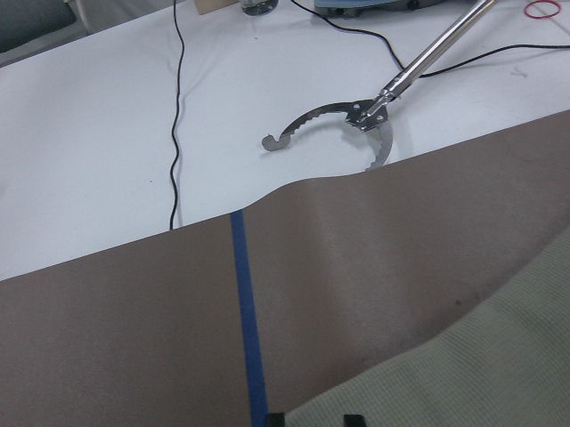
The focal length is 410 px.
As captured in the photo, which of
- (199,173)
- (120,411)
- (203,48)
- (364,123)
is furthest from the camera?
(203,48)

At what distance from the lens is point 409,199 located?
28.1cm

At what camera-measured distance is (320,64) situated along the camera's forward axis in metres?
0.59

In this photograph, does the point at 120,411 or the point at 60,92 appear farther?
the point at 60,92

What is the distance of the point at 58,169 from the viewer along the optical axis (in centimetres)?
59.3

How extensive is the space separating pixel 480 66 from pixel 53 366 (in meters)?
0.53

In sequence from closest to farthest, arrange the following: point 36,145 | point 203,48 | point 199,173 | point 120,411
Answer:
1. point 120,411
2. point 199,173
3. point 36,145
4. point 203,48

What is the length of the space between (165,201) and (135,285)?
217 millimetres

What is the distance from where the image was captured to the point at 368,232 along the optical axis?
0.898 feet

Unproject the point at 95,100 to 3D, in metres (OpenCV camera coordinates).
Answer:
(-0.315, -0.193, 0.689)

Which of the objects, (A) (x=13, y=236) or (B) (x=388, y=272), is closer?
(B) (x=388, y=272)

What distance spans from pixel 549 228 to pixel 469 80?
1.007ft

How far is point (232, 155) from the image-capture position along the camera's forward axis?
521mm

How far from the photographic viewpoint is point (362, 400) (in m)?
0.19

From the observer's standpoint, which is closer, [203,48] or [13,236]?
[13,236]

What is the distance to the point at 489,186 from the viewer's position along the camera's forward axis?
272 millimetres

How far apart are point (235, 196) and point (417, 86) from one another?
0.26 m

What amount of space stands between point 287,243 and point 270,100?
1.105ft

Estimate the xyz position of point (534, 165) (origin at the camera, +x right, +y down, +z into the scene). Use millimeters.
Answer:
(165, -34, 273)

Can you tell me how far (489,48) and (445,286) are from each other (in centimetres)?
41.0

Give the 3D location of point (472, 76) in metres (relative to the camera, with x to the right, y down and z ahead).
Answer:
(0.224, -0.167, 0.496)

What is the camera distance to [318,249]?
276 mm

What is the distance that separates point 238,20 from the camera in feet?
2.40
